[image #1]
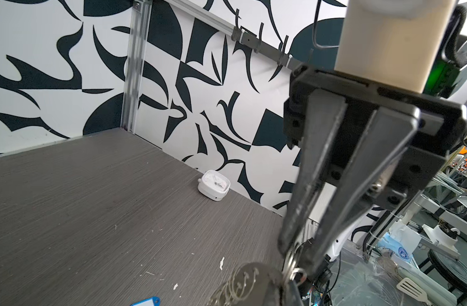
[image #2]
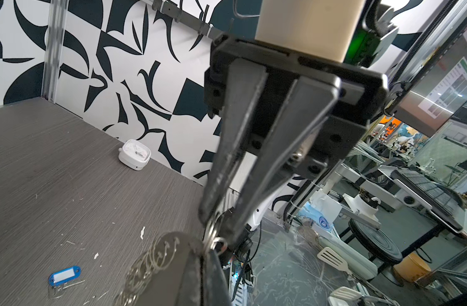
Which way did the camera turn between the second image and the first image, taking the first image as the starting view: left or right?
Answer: Right.
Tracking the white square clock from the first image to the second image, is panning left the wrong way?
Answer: No.
